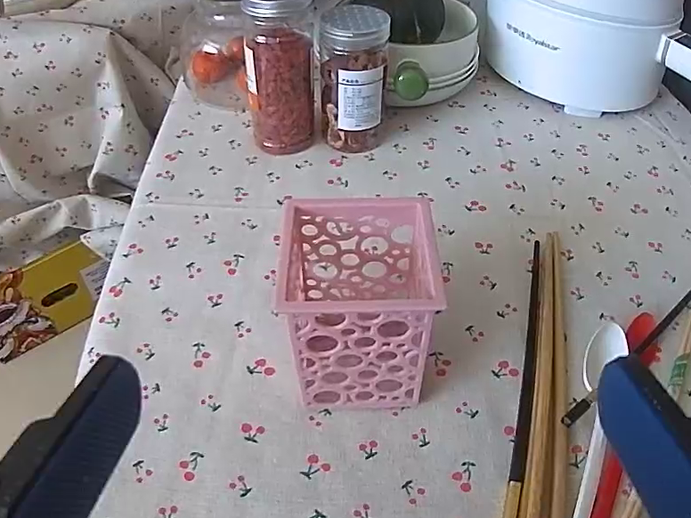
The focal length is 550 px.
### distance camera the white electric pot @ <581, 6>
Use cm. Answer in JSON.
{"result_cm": 46.5}

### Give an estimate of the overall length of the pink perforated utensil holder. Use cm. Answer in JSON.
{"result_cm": 12.0}

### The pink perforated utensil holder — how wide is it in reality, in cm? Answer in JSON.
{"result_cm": 7.7}

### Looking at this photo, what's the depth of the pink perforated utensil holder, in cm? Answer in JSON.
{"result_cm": 25.7}

